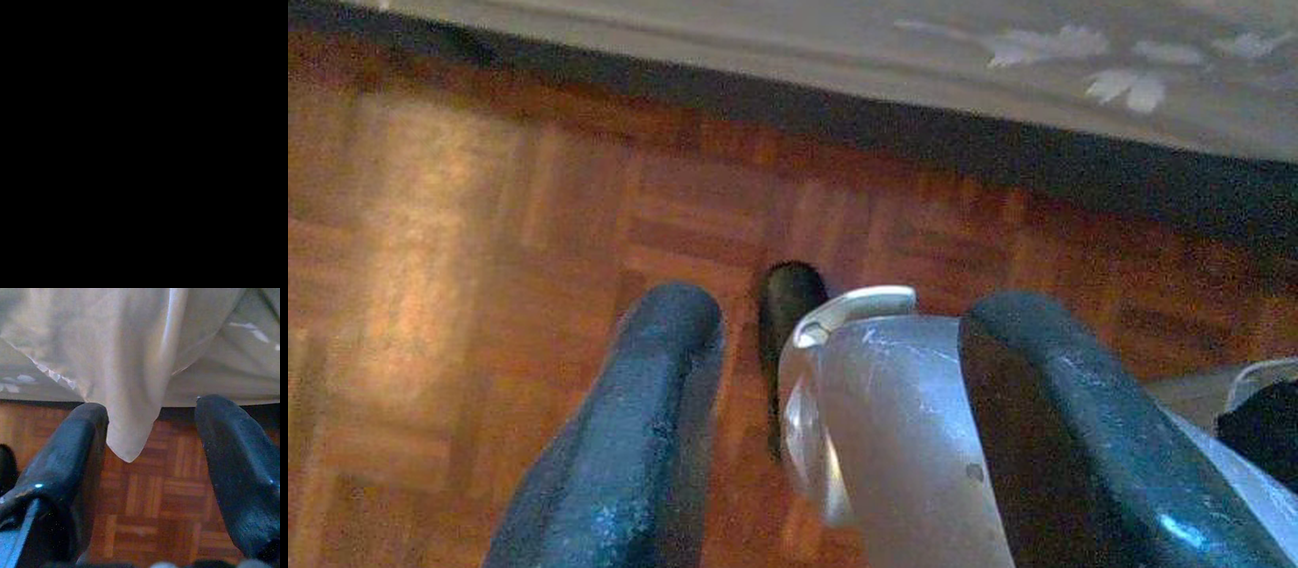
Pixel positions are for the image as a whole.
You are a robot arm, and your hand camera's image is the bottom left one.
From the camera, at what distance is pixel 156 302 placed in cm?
14.2

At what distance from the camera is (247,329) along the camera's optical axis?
195mm

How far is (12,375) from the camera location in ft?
0.89

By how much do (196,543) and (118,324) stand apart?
3.571 ft

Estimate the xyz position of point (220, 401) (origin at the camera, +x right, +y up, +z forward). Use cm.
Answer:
(3.0, 1.0, 8.6)

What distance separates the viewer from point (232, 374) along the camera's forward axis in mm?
236

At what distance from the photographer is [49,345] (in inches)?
7.56

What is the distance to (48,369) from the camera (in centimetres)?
23.1

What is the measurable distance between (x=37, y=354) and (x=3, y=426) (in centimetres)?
78.0

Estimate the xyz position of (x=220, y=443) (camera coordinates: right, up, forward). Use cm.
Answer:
(2.6, -0.5, 7.5)

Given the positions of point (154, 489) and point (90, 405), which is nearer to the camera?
point (90, 405)

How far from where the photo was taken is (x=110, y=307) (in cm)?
14.4

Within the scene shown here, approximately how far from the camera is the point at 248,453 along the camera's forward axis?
2.41 inches

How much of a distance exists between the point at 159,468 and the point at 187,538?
35.0 cm

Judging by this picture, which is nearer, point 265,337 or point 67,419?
point 67,419

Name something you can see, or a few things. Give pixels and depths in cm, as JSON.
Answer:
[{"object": "parquet wood floor", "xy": [162, 503], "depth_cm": 99.9}]

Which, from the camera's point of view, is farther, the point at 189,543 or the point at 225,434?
the point at 189,543

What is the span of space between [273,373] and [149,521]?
904 mm
